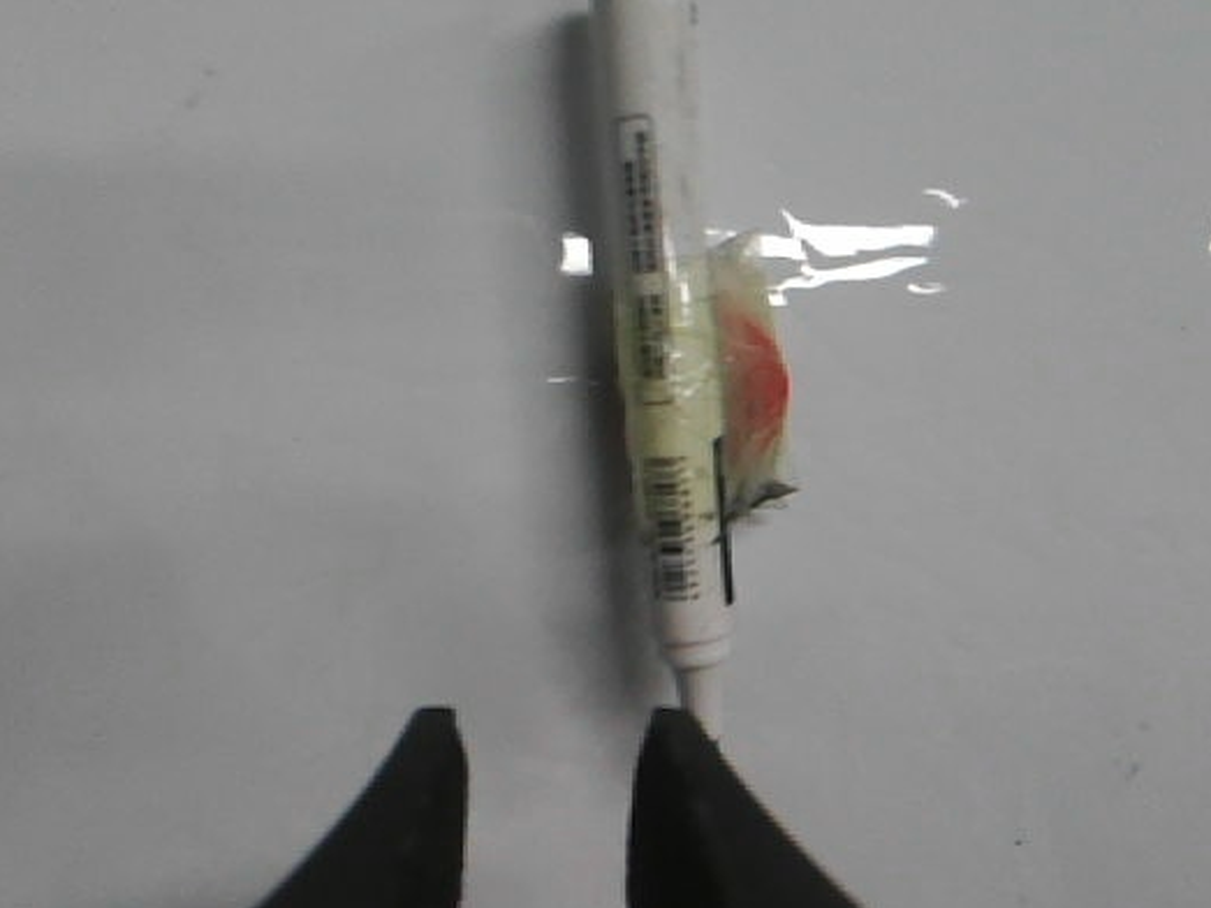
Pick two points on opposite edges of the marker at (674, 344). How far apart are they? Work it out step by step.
Real span ~ 1.6 cm
Edges: (617, 349), (717, 341)
Apparent span = sqrt((717 - 617)**2 + (349 - 341)**2) = 100 px
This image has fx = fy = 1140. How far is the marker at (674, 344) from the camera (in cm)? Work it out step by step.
Distance from the camera = focal length * real span / apparent span = 1140 * 1.6 / 100 = 18.2 cm
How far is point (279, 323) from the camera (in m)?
0.20
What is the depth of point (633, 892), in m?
0.10
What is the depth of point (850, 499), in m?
0.21
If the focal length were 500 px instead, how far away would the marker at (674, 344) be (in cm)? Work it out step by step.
Distance from the camera = focal length * real span / apparent span = 500 * 1.6 / 100 = 8.0 cm
